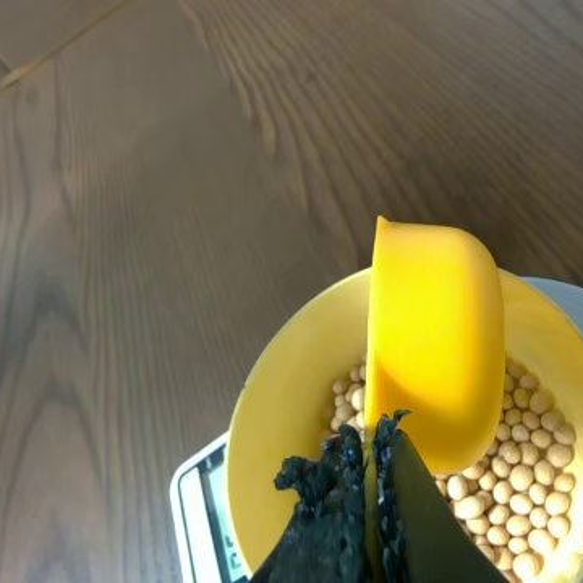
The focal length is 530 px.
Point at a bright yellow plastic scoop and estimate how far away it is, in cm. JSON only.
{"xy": [434, 370], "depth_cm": 10.6}
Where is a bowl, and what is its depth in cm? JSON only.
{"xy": [284, 407], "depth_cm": 19.4}
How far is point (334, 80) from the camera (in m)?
0.42
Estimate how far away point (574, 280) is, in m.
0.25
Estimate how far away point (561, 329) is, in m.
0.15
